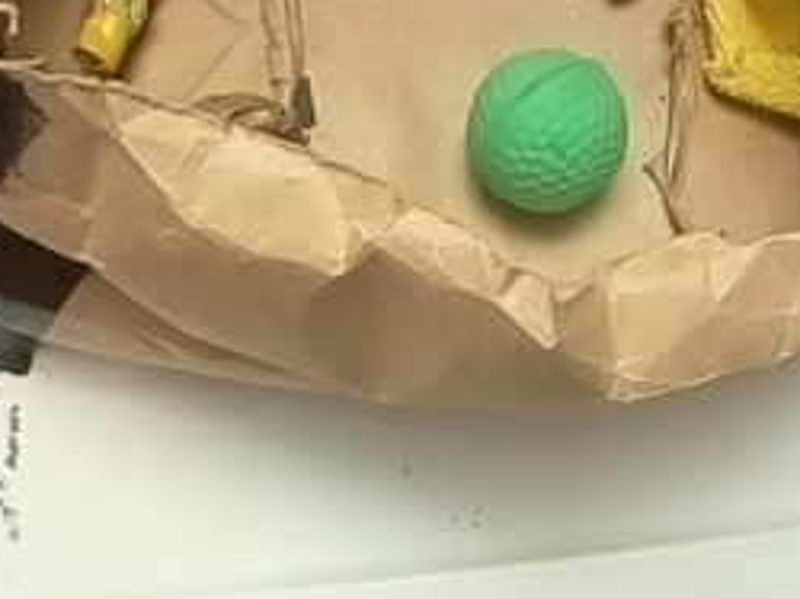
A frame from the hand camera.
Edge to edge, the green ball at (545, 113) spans 0.039 m.
